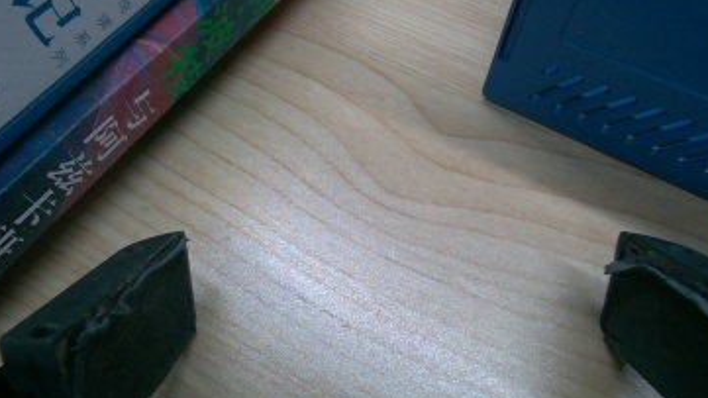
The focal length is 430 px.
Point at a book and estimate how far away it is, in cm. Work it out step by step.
Position in the image: (36, 183)
Opposite edges: (65, 100), (119, 155)
Size in the image = sqrt((119 - 65)^2 + (155 - 100)^2) = 77 px
Physical size: about 1.6 cm
Distance from the camera = focal length * physical size / size in the image = 430 * 1.6 / 77 = 8.9 cm
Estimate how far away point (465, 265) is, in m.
0.103
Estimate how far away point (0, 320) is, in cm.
9.7
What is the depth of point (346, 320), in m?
0.097
